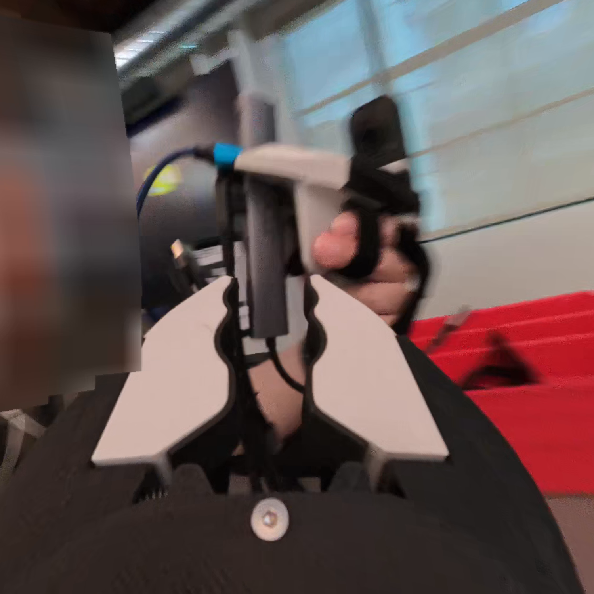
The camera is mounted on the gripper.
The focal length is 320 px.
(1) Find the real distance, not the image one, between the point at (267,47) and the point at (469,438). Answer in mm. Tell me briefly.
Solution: Around 3428 mm.
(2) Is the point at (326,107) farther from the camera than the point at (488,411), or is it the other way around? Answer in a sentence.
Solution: That's the point at (326,107).
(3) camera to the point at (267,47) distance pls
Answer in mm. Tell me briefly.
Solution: Looks like 2715 mm.
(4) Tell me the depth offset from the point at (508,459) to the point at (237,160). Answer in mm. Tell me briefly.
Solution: Around 76 mm, I think.
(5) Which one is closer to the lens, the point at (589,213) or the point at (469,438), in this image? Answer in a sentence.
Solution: Pretty sure it's the point at (469,438).
